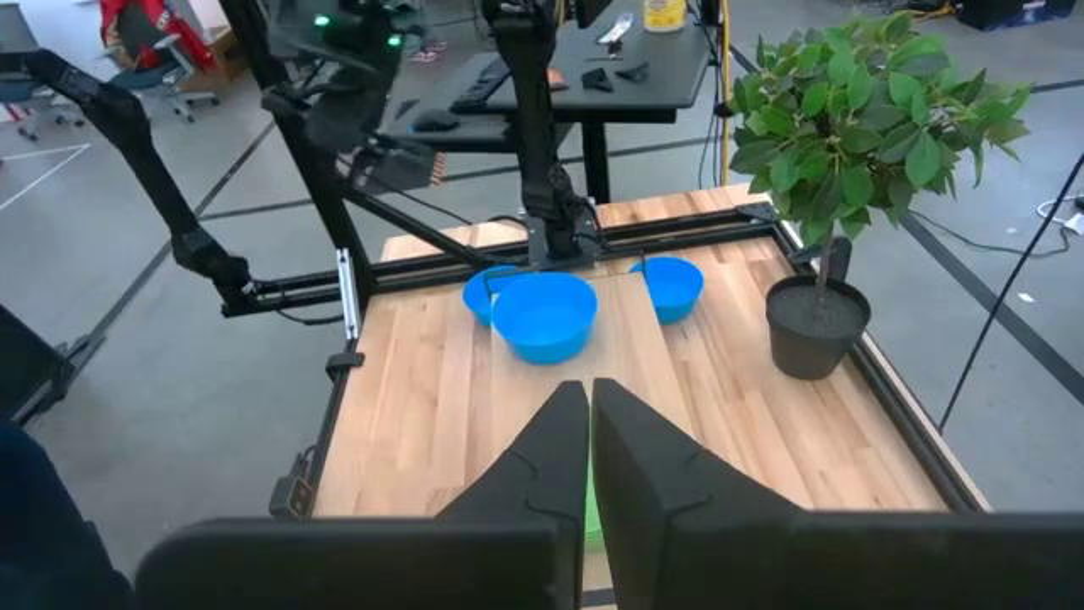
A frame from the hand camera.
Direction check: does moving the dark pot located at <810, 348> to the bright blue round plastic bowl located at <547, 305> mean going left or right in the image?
left
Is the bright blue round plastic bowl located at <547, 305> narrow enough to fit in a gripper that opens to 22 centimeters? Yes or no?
yes
